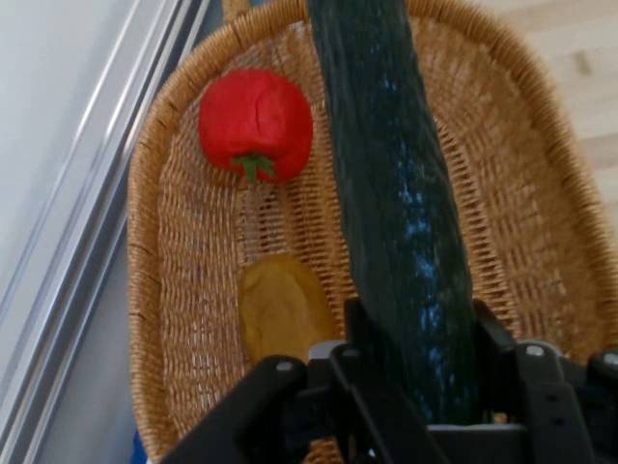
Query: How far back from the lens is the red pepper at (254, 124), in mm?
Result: 362 millimetres
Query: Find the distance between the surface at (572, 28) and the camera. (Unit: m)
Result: 0.427 metres
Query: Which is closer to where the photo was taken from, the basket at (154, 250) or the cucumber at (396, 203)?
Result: the cucumber
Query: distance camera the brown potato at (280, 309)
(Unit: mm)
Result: 319 millimetres
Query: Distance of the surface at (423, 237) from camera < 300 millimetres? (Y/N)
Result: Y
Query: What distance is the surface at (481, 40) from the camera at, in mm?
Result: 354 millimetres
